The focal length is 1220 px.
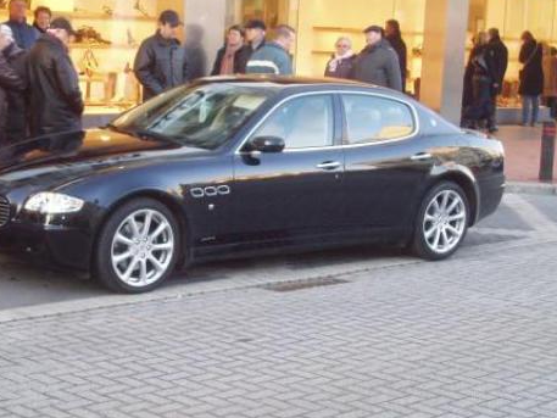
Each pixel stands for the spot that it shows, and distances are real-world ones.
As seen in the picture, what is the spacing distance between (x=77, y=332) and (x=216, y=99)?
2.94m

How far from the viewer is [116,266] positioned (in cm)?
856

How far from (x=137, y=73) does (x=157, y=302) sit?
543 cm

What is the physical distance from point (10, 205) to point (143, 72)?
5.29 metres

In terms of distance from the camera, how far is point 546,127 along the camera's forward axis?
15.8 metres

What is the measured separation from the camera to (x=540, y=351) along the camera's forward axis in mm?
7566

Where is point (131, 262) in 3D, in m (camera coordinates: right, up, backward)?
(-1.05, -0.38, -8.65)

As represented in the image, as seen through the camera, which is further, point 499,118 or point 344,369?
point 499,118

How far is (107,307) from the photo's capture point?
27.2 feet

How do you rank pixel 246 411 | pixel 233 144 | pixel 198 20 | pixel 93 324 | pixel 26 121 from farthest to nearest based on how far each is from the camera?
1. pixel 198 20
2. pixel 26 121
3. pixel 233 144
4. pixel 93 324
5. pixel 246 411

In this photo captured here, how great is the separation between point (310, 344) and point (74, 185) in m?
2.06

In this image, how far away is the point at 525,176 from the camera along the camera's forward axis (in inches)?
652

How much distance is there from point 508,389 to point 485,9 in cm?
2025

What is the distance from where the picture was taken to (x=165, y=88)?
13.6 metres

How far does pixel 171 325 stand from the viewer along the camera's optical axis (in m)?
7.87

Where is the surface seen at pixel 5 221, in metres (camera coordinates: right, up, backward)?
(-1.90, -0.08, -8.44)

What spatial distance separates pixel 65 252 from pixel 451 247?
3.82 m

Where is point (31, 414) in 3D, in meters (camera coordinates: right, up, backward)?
(-1.20, -1.00, -5.91)

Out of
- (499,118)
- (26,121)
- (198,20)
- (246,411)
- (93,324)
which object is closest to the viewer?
(246,411)

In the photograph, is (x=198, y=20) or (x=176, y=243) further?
(x=198, y=20)

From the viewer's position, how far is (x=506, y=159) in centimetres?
1876

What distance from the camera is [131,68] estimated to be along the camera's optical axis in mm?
17643

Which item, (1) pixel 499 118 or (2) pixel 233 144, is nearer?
(2) pixel 233 144
